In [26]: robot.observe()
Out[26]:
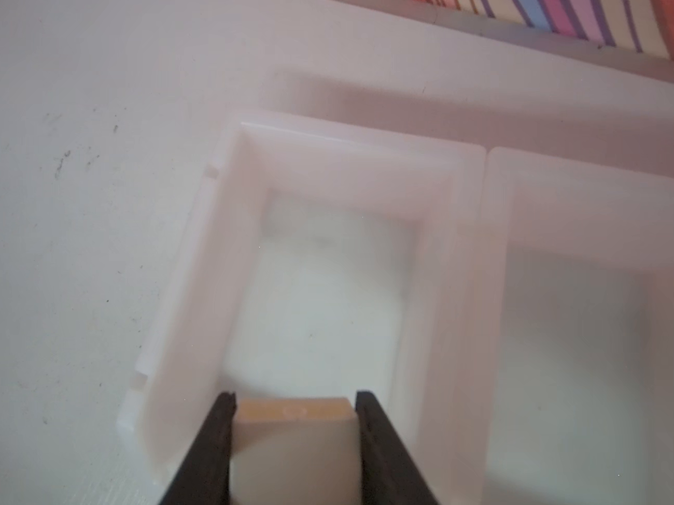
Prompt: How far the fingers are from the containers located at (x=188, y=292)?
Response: approx 7.5 cm

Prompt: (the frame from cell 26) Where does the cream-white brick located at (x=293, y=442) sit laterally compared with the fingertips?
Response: About 0.2 cm right, I think.

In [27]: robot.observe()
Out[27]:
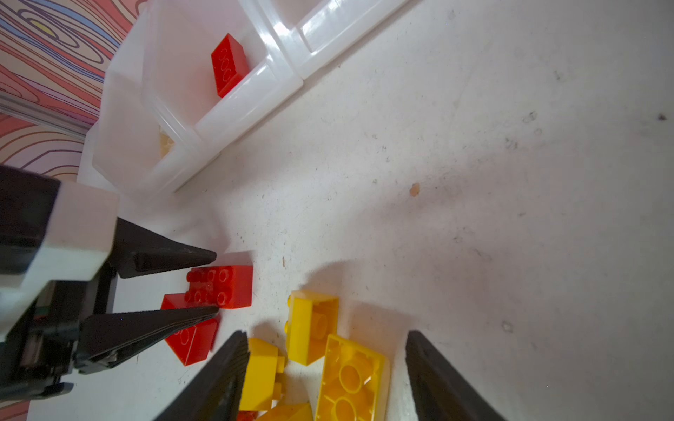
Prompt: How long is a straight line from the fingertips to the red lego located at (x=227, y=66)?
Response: roughly 25.9 cm

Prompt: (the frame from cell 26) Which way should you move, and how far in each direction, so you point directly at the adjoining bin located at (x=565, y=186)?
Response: Needs 11.3 cm right and 3.5 cm up to point at the adjoining bin located at (x=565, y=186).

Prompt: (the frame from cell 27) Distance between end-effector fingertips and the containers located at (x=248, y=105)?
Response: 17.4 cm.

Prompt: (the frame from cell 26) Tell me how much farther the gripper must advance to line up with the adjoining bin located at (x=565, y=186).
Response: Around 6.6 cm forward.

